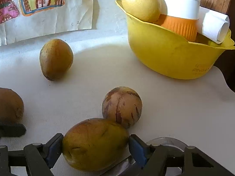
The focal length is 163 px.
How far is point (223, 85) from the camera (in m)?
0.247
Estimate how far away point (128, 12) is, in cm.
19.9
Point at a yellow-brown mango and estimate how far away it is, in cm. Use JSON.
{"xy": [95, 143], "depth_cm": 12.8}
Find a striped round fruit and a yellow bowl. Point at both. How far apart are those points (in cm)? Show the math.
Striped round fruit: at (122, 107), depth: about 16.7 cm
Yellow bowl: at (170, 58), depth: about 20.4 cm
Offset in the image plane: about 10.0 cm
Depth offset = 20.4 - 16.7 = 3.7 cm
Distance = sqrt(offset in the image plane^2 + depth offset^2) = sqrt(10.0^2 + 3.7^2) = 10.7 cm
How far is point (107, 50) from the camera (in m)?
0.301
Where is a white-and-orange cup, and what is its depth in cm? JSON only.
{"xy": [179, 12], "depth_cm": 18.5}
